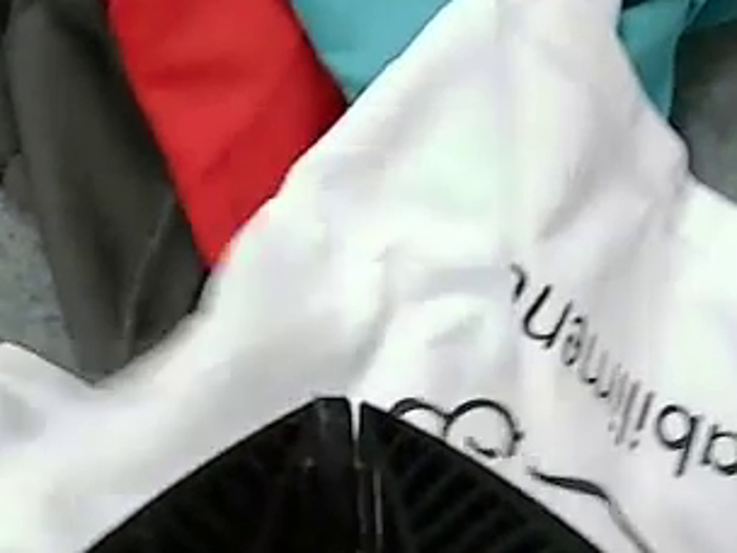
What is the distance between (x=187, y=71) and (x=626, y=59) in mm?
114

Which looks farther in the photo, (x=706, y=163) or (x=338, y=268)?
(x=706, y=163)

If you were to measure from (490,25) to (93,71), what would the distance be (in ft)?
0.368

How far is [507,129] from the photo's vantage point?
25.8cm

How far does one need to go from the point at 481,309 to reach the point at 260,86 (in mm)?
87

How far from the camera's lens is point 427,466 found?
0.390 feet

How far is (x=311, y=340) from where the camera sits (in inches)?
10.00

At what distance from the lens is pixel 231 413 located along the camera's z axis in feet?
0.825

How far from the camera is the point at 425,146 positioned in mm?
259

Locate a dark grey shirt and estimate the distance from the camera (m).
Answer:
(49, 47), 0.301 m

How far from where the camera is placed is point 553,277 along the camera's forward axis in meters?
0.257

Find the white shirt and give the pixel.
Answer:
[619, 386]

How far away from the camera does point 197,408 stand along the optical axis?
25.1cm

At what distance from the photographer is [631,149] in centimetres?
27.2

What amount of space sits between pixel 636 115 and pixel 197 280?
0.125 m

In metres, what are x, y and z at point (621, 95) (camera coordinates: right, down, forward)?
(0.063, -0.045, 0.269)

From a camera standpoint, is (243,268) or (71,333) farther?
(71,333)

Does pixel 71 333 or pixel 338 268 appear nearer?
pixel 338 268

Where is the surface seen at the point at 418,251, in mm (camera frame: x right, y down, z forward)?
(12, -6, 257)
